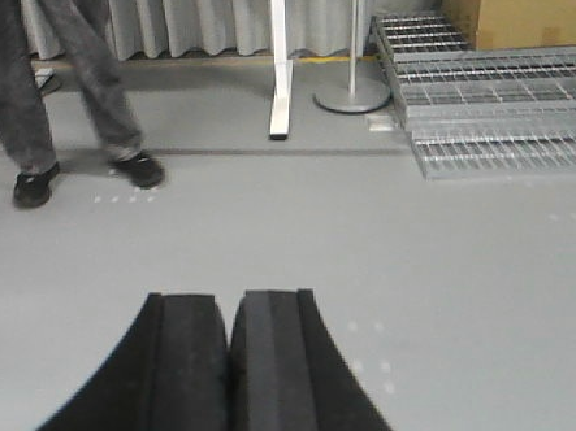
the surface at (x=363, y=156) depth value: 79 inches
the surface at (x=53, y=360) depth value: 53 inches
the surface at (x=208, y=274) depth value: 61 inches
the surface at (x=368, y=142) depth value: 82 inches
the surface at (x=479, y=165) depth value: 76 inches
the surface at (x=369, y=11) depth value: 104 inches
